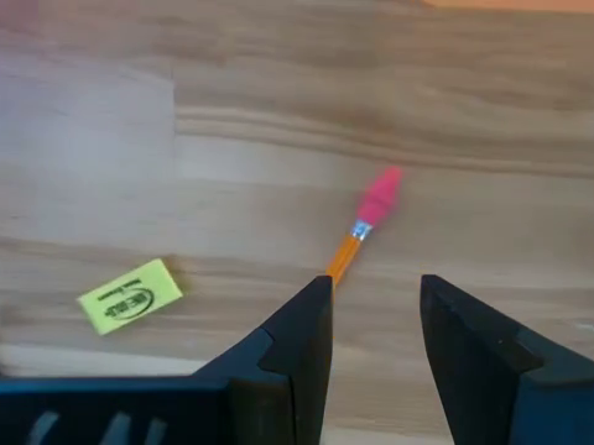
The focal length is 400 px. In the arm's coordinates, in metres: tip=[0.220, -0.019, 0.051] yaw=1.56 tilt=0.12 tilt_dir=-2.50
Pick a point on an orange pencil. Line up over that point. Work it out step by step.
Orange pencil: at (365, 223)
Where the gripper would land: (379, 225)
Error right in the picture ≈ -0.006 m
Error up in the picture ≈ 0.002 m
Picture right, in the arm's axes = (cos(yaw), sin(yaw)) = (cos(1.56), sin(1.56)) = (0.011, 1.000)
Picture up, in the arm's axes = (-sin(yaw), cos(yaw)) = (-1.000, 0.011)
Move = error right × picture right + error up × picture up = -0.006 × (0.011, 1.000) + 0.002 × (-1.000, 0.011) = (-0.002, -0.006) m
Target = tip + move = (0.220, -0.019) + (-0.002, -0.006) = (0.218, -0.025) m
Distance to move = √((-0.002)² + (-0.006)²) = 0.006 m
Already lined up (within 0.02 m)? 0.006 < 0.02, so yes
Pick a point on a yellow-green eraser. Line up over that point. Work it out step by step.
Yellow-green eraser: at (131, 297)
Where the gripper would land: (379, 225)
Error right in the picture ≈ -0.110 m
Error up in the picture ≈ -0.032 m
Picture right, in the arm's axes = (cos(yaw), sin(yaw)) = (cos(1.56), sin(1.56)) = (0.011, 1.000)
Picture up, in the arm's axes = (-sin(yaw), cos(yaw)) = (-1.000, 0.011)
Move = error right × picture right + error up × picture up = -0.110 × (0.011, 1.000) + (-0.032) × (-1.000, 0.011) = (0.031, -0.110) m
Target = tip + move = (0.220, -0.019) + (0.031, -0.110) = (0.251, -0.129) m
Distance to move = √(0.031² + (-0.110)²) = 0.114 m
Already lined up (within 0.02 m)? 0.114 ≥ 0.02, so no
